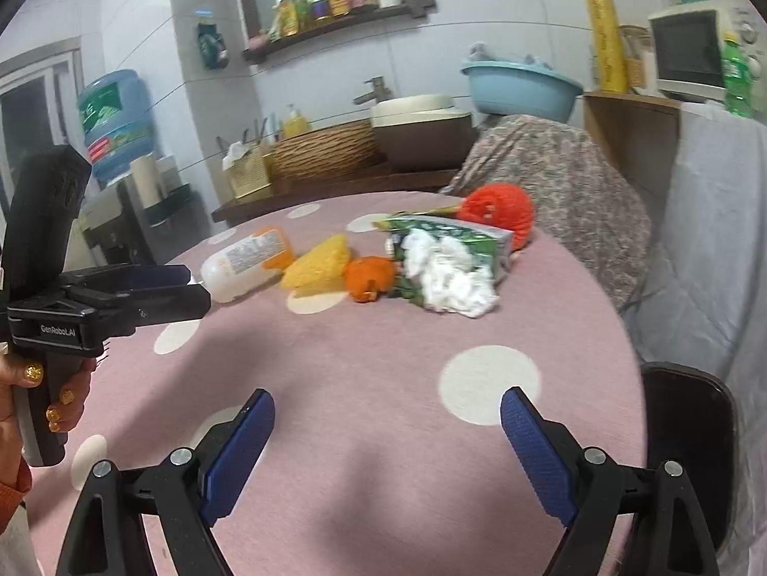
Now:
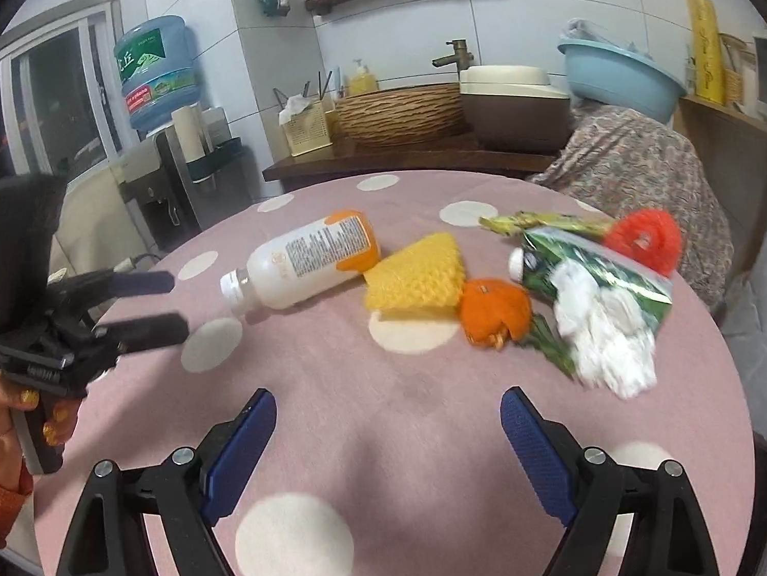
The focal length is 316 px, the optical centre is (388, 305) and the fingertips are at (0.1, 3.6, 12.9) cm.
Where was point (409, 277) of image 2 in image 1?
[308, 262]
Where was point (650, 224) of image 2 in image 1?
[489, 194]
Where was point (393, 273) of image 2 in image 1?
[302, 264]
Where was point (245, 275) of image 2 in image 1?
[200, 278]
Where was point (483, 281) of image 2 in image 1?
[361, 258]
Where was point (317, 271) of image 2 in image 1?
[249, 269]
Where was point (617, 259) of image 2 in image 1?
[457, 223]
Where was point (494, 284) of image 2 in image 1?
[368, 258]
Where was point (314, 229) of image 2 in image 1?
[246, 241]
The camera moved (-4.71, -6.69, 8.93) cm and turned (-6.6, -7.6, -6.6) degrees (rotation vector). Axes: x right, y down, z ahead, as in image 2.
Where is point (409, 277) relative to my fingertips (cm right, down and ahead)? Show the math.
In image 1: (308, 262)
Lens distortion: small
Without the rotation = (308, 262) rotated by (6.6, 7.6, 6.6) degrees = (358, 219)
Disparity in y = 219 - 277 = -58 px
Pixels from centre = 219 - 305 = -86 px
Depth = (focal length * move down - pixels from centre * move ahead) / disparity = (316 * (-6.69) - (-86) * 8.93) / (-58) = (-2114.04 - (-767.98)) / (-58) = -1346.06 / (-58) = 23.2 cm
Right of the camera = (x - centre x) * depth / focal length = (409 - 388) * 23.2 / 316 = 1.5 cm
Down from the camera = (y - centre y) * depth / focal length = (277 - 305) * 23.2 / 316 = -2.1 cm
Offset = (right, down, depth) - fingertips = (1.5, -2.1, 23.2) - (0.1, 3.6, 12.9) = (1.4, -5.7, 10.3) cm
If I closed now, would that point be between the fingertips? no
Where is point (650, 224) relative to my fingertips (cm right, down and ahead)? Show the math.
In image 1: (489, 194)
Lens distortion: too large to triangulate
Estimated depth ≈ 17.4 cm
Right of the camera ≈ 20.2 cm
Down from the camera ≈ -6.2 cm
Offset = (right, down, depth) - fingertips = (20.2, -6.2, 17.4) - (0.1, 3.6, 12.9) = (20.1, -9.8, 4.5) cm
If I closed now, would that point be between the fingertips? no
